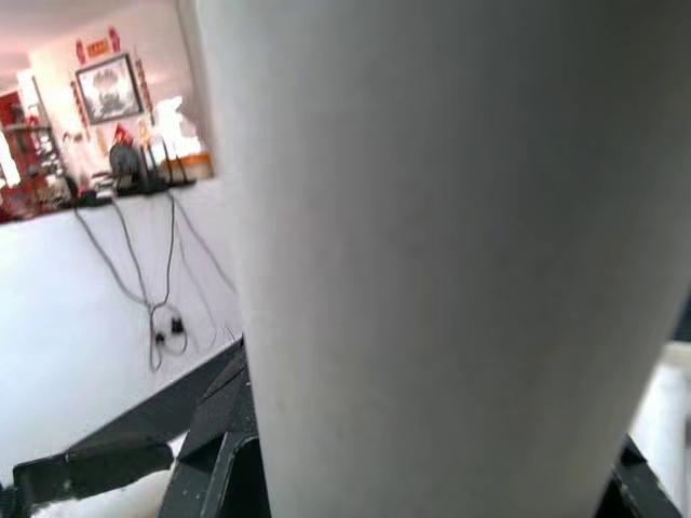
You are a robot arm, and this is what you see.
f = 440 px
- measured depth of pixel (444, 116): 40 mm
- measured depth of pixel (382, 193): 44 mm
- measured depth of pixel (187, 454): 63 mm
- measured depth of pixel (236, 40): 45 mm
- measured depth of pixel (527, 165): 41 mm
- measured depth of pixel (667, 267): 47 mm
